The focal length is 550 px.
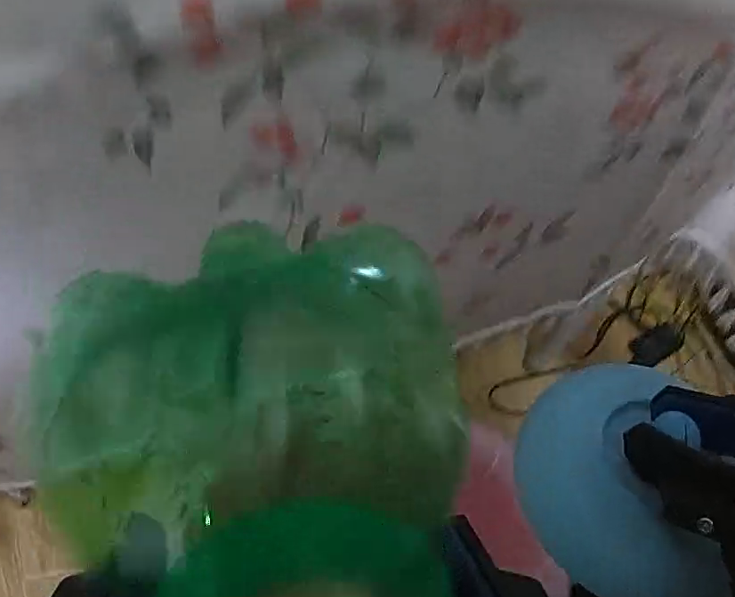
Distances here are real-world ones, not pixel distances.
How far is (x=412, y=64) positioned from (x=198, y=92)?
64 mm

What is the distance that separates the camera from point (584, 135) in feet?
0.705

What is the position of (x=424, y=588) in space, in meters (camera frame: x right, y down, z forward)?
(0.011, 0.047, 0.081)

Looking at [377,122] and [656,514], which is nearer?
[656,514]

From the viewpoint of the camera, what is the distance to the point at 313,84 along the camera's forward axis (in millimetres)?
154

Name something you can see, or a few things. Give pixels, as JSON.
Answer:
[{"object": "crushed green bottle", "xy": [264, 439]}]

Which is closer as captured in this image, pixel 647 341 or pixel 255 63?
pixel 255 63

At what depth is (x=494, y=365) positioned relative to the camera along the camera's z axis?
0.770m

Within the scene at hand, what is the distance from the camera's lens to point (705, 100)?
0.215 meters

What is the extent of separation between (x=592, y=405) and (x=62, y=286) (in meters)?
0.189

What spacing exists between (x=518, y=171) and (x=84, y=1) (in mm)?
175

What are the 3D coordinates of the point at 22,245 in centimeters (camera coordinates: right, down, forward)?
(-11.3, -2.2, 15.7)

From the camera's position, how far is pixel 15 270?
0.164 metres

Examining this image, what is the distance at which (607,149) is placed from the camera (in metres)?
0.228

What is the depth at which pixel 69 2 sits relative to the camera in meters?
0.102

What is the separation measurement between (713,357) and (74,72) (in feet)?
3.323

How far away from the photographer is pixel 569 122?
205 mm

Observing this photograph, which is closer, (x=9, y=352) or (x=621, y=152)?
(x=9, y=352)
